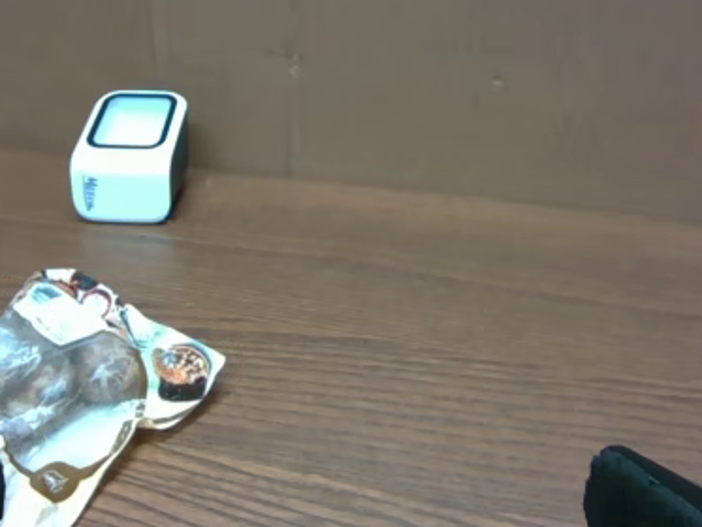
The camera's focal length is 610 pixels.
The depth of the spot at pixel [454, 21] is 54.4 centimeters.
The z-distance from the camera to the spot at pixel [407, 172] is 62.1 centimeters.
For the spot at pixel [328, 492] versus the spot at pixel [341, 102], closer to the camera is the spot at pixel [328, 492].
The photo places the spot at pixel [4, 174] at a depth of 61.6 centimeters.
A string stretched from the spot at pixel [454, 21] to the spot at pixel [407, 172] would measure 14.9 centimeters.
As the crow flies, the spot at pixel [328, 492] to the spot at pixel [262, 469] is 3.6 centimeters.
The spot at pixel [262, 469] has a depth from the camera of 31.4 centimeters.
